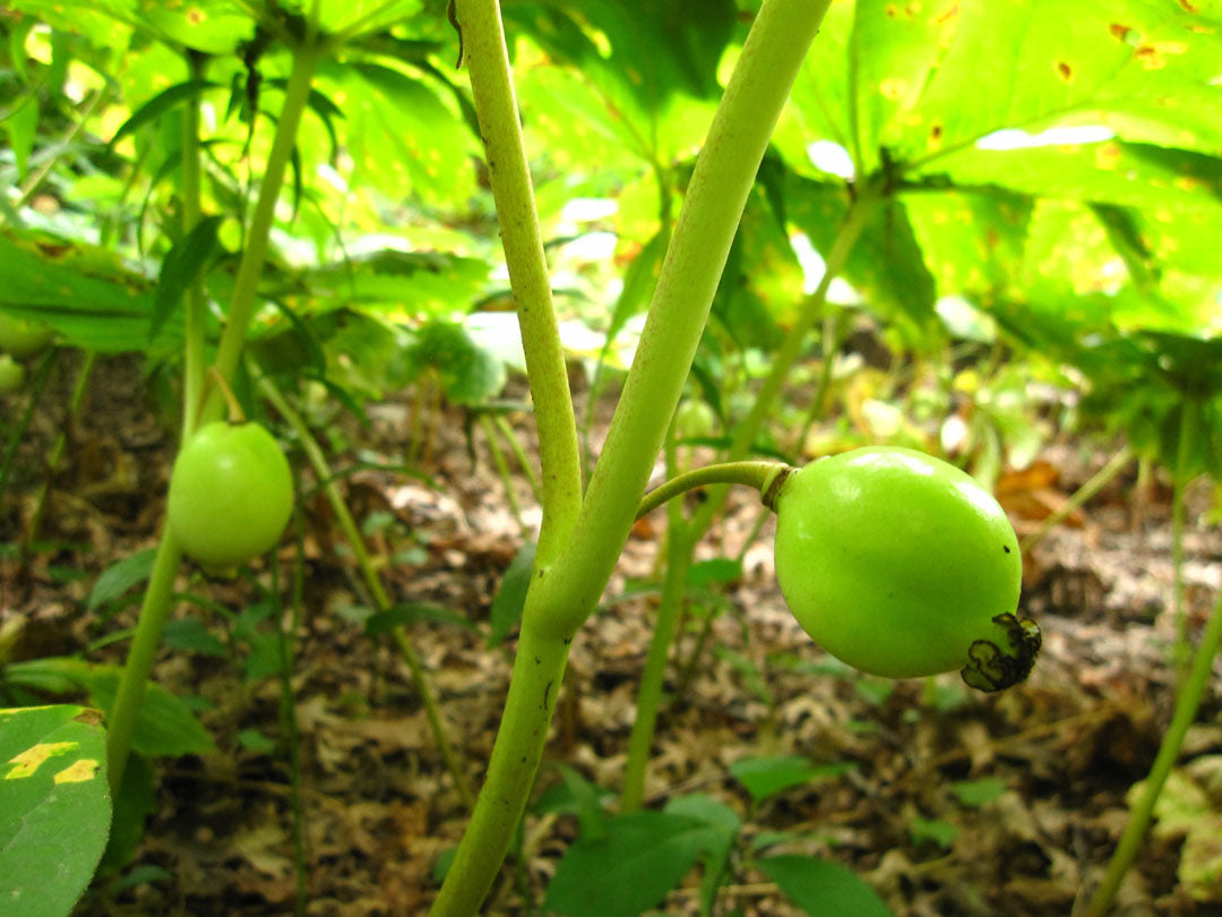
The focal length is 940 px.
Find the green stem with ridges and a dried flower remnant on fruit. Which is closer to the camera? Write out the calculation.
Green stem with ridges: pixel (211, 409), depth ≈ 25.6 cm
Dried flower remnant on fruit: pixel (1004, 659), depth ≈ 15.1 cm
Comparison: 15.1 < 25.6
Closer to the camera: dried flower remnant on fruit
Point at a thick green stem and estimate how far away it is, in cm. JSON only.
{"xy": [753, 428], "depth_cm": 28.8}
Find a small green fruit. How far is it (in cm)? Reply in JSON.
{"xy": [904, 568], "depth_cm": 14.9}
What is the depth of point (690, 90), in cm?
30.1
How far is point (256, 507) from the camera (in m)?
0.24
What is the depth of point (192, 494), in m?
0.24
